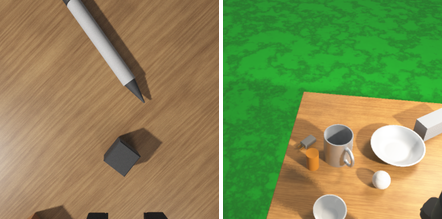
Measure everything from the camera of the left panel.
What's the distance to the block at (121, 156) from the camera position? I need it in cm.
About 20.6 centimeters.
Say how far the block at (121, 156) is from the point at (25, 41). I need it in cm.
About 16.1 centimeters.
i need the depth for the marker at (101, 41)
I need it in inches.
About 8.4 inches.
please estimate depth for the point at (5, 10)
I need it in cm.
About 22.6 centimeters.
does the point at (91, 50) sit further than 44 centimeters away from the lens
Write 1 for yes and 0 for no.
0
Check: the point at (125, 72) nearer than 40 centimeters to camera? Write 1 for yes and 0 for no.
1
